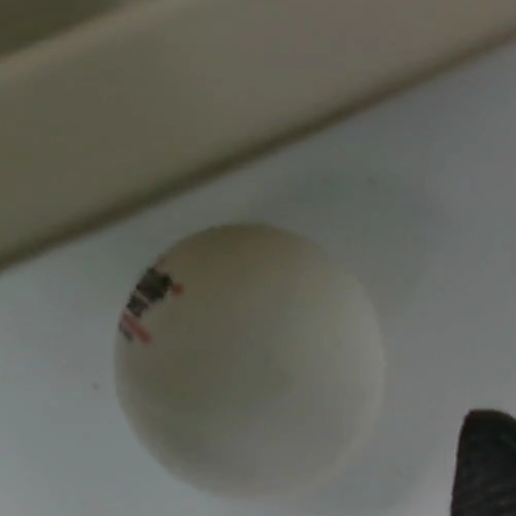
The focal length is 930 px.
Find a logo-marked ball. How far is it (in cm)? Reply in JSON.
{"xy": [248, 359], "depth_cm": 12.5}
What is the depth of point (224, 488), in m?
0.130
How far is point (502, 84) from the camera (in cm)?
16.3
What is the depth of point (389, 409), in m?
0.160
